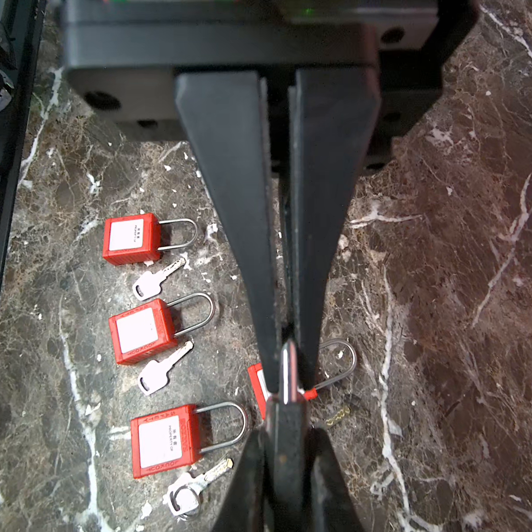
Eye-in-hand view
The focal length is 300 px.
Picture a shutter sliding down over the image from the top. Which gets covered first: the key located at 146,287 or the padlock shackle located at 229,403?
1: the padlock shackle
2: the key
2
A puck slides from the key located at 146,287 horizontally toward the right border of the image. Will it go over the image's central vertical line?
1: yes
2: no
1
If the gripper ignored the item closer to the image's top edge, which of the key located at 146,287 or the padlock shackle would it pick?
1: the padlock shackle
2: the key
1
If you rotated the image a half turn, which side of the key located at 146,287 would the padlock shackle be on, left or right?
1: left
2: right
1
